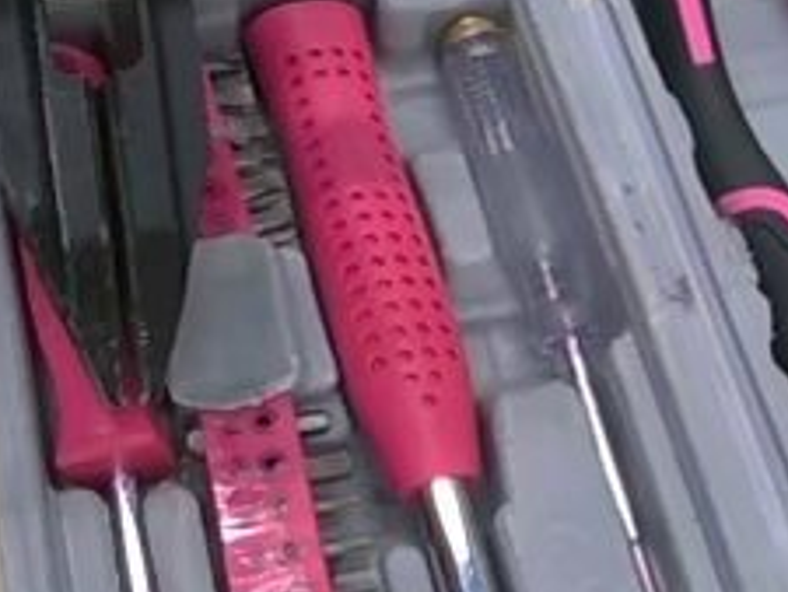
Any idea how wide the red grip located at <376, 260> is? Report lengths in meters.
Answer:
0.022 m
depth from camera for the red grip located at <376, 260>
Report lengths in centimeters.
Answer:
23.9 cm
